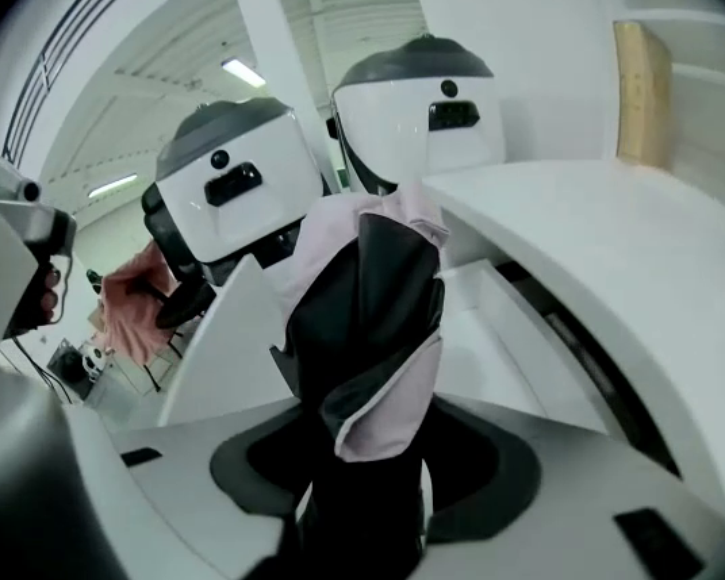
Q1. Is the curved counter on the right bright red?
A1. No, the curved counter on the right is white.

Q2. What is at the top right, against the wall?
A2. It is an upright tan, box-like object.

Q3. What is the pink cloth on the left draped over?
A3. A chair

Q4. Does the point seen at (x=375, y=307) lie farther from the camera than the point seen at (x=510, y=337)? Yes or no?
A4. no

